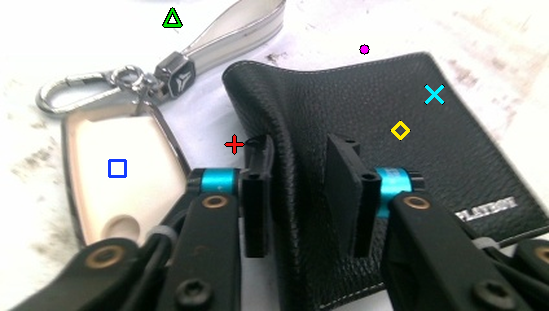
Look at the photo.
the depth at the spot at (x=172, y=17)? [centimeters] 16.6
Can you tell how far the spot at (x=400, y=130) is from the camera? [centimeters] 11.4
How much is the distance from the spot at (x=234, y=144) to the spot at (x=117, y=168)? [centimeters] 4.8
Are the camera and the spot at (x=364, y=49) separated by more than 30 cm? No.
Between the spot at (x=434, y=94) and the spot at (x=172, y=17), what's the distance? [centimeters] 15.2
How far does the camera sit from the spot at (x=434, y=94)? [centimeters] 13.8
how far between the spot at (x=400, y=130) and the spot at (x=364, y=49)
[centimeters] 7.8
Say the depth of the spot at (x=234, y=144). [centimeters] 12.7
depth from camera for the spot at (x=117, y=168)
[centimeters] 10.4
